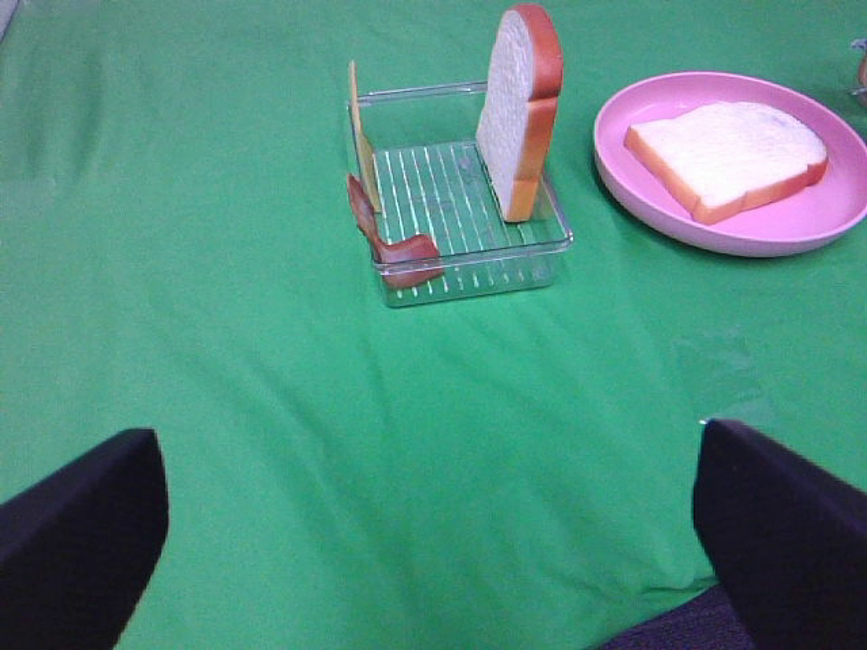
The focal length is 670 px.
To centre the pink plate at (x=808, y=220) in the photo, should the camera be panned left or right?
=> Right
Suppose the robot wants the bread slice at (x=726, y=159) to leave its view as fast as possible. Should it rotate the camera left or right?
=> Left
